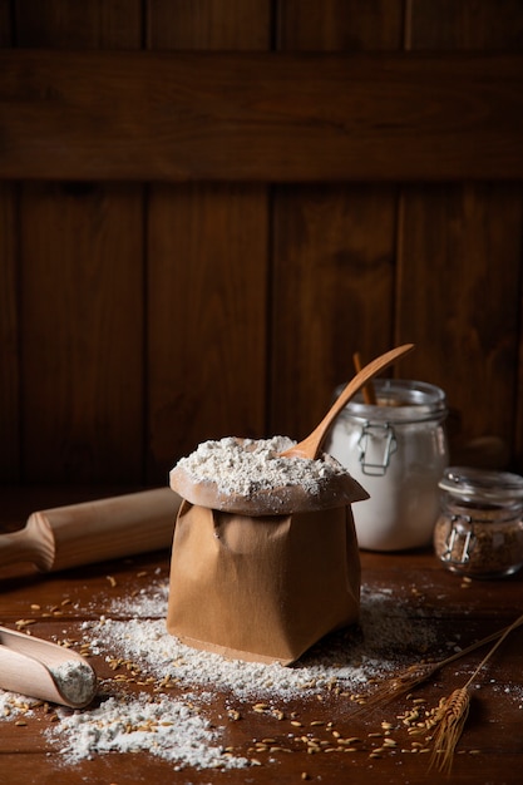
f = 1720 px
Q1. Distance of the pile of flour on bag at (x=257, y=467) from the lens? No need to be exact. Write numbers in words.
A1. One hundred nineteen centimetres.

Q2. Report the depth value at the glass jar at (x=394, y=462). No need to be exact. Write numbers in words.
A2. One hundred thirty-eight centimetres.

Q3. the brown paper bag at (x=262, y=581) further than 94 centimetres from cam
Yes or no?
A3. Yes.

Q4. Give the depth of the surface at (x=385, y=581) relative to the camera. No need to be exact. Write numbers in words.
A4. One hundred thirty-five centimetres.

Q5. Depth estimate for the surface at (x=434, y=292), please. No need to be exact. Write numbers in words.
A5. One hundred fifty-six centimetres.

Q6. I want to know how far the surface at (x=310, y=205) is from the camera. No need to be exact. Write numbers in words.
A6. One hundred fifty-three centimetres.

